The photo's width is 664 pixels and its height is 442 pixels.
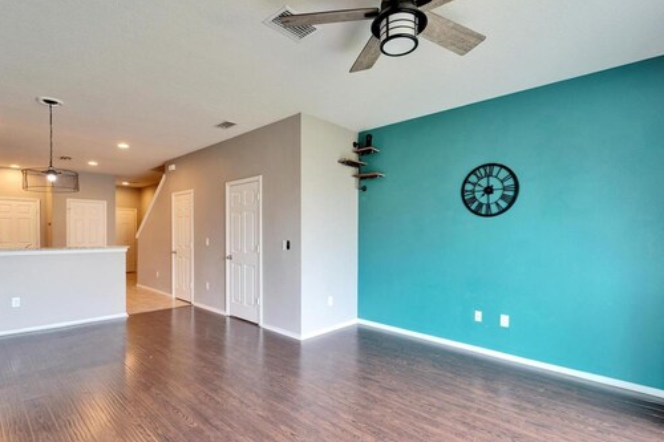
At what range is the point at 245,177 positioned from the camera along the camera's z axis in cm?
503

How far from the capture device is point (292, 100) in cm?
384

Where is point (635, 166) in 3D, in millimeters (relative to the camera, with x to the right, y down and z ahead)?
(2620, -464, 3053)

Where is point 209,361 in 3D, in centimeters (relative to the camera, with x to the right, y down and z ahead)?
(-127, 145, 343)

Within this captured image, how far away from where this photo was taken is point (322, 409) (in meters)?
2.55

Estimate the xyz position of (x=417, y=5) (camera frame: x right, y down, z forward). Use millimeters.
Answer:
(444, -1120, 1855)

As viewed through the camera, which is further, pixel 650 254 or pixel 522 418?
pixel 650 254

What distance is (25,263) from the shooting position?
439 centimetres

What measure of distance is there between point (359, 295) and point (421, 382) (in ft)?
6.68

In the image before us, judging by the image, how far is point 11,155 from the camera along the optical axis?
20.4 feet

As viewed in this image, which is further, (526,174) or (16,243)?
(16,243)

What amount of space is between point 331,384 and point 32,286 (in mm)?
4274

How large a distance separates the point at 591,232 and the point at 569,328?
3.04ft

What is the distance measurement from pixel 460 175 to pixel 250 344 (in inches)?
125

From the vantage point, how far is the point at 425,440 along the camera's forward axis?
2.20m

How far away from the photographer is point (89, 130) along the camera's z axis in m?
4.80

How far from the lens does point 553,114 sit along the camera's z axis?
3.47m

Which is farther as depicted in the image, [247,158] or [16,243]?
[16,243]

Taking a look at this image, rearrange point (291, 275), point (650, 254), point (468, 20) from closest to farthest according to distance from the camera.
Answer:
point (468, 20) < point (650, 254) < point (291, 275)

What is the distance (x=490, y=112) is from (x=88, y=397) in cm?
468

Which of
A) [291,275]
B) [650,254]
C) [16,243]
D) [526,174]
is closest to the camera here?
[650,254]

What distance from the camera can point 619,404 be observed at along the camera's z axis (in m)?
2.72

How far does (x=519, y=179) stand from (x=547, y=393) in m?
2.04
